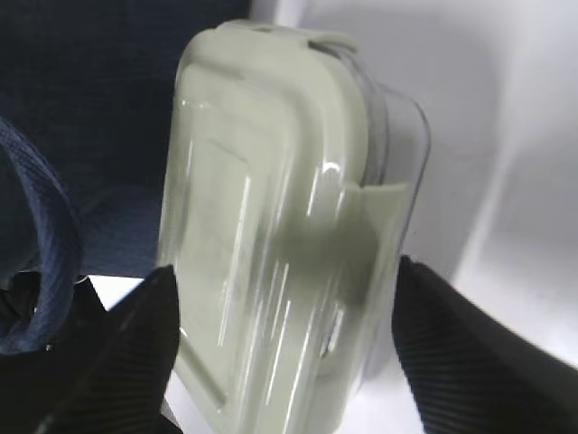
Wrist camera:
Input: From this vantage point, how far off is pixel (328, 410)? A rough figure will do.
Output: 14 centimetres
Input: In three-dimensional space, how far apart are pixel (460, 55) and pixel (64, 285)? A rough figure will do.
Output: 16 centimetres
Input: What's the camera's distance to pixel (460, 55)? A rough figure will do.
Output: 15 centimetres
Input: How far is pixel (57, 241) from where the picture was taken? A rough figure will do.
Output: 15 centimetres
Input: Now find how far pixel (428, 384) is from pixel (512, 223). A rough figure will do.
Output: 6 centimetres
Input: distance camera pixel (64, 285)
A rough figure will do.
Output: 16 centimetres
